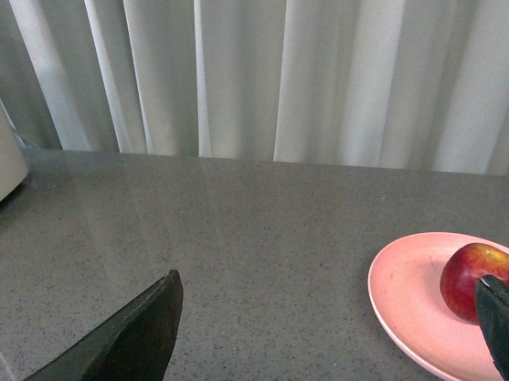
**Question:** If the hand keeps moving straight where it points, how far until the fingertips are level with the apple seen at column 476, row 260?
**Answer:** 21.3 cm

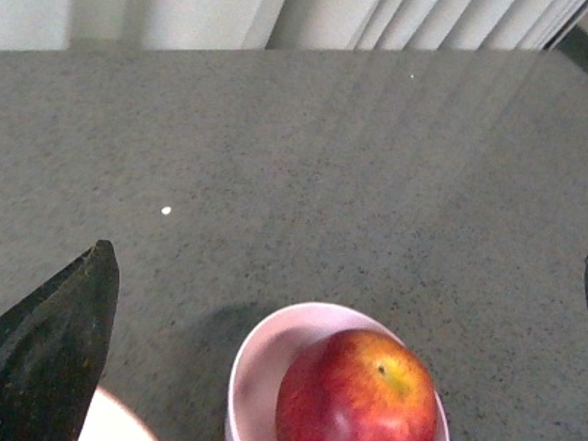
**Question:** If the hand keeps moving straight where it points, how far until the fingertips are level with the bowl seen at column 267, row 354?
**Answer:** 13.0 cm

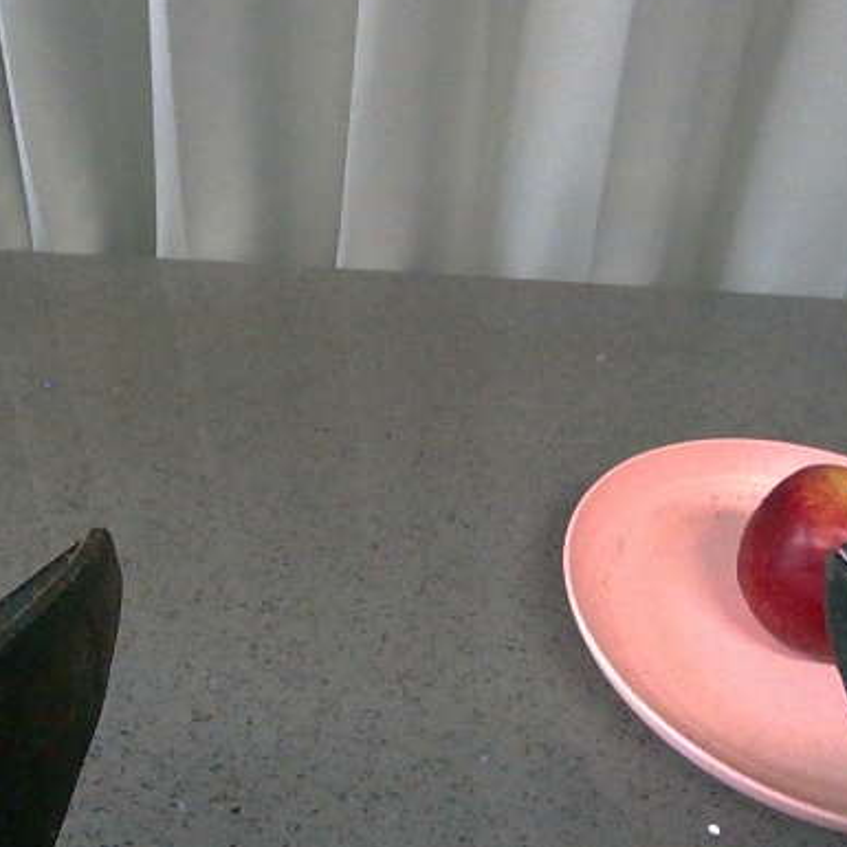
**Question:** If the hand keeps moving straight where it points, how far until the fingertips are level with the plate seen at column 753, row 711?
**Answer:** 16.9 cm

